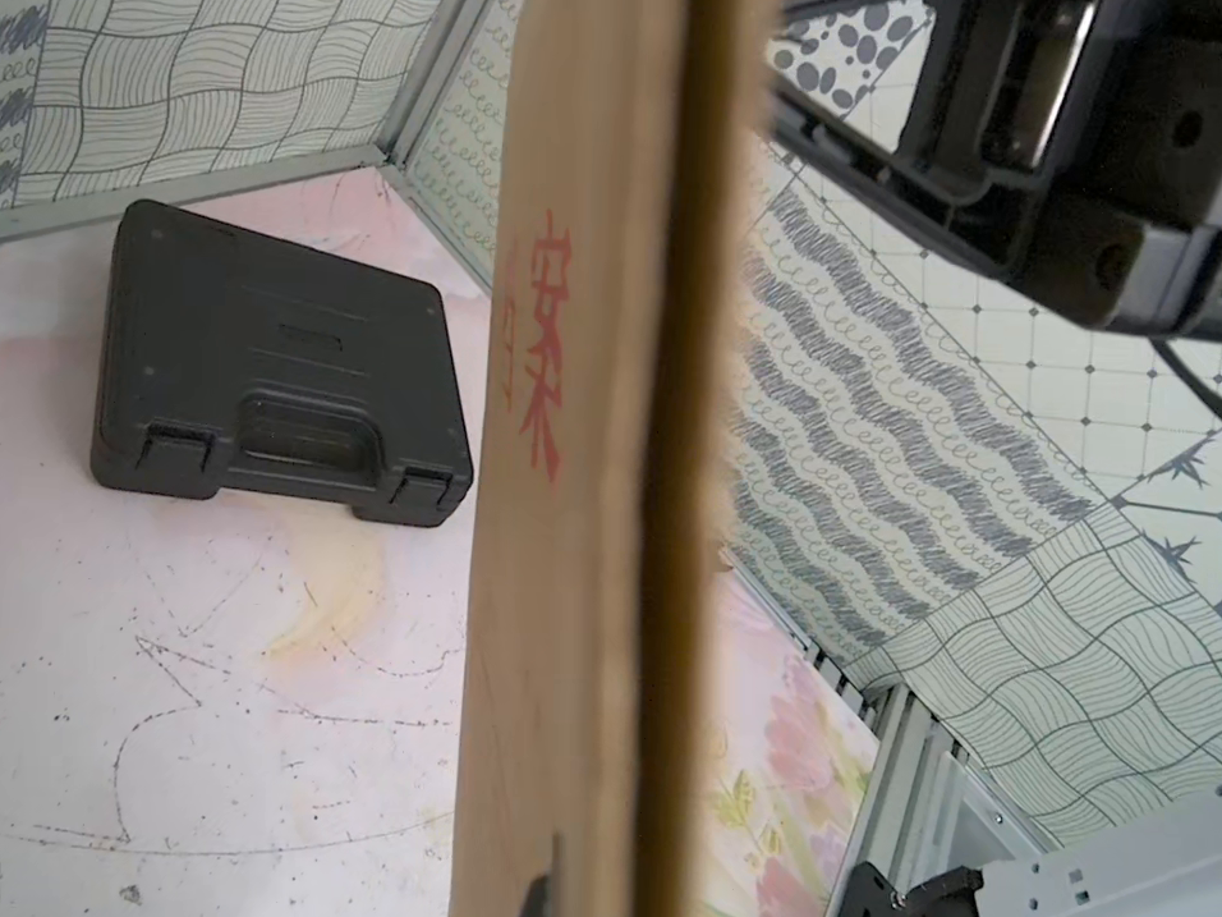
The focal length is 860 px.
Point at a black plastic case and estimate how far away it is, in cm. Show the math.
Pixel: (286, 370)
Endpoints: (102, 341), (456, 385)
Size in the image = sqrt((456 - 102)**2 + (385 - 341)**2) = 357 px
Physical size ~ 22.6 cm
Depth = focal length * physical size / size in the image = 860 * 22.6 / 357 = 54.4 cm
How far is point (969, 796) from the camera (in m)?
0.809
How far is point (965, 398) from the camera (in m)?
0.722
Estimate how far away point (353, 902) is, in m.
0.459
